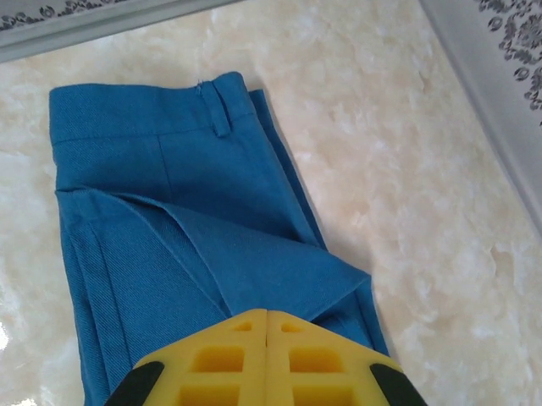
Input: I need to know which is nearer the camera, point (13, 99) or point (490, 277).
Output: point (13, 99)
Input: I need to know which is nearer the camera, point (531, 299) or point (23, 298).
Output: point (23, 298)
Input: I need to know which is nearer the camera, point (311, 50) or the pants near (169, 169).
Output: pants near (169, 169)
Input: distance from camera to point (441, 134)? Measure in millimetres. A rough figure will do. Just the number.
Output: 364
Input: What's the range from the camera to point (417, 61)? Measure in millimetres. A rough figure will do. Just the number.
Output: 373
